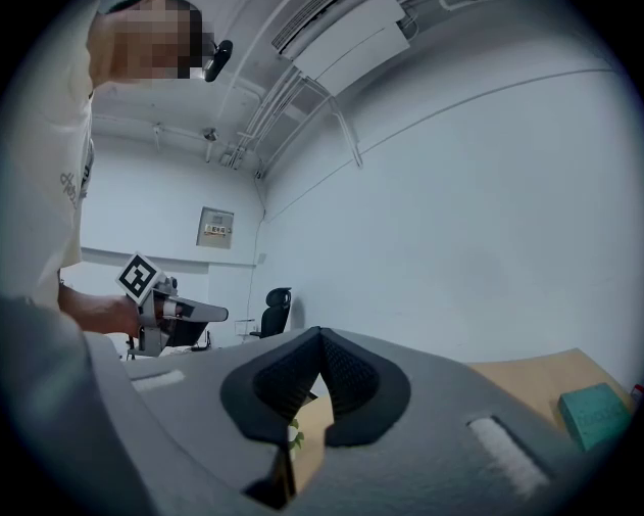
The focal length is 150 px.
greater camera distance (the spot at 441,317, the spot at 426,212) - the spot at 426,212
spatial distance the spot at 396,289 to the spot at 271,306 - 87.9 cm
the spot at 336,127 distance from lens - 121.2 cm
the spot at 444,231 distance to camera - 61.5 cm
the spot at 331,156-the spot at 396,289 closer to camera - the spot at 396,289
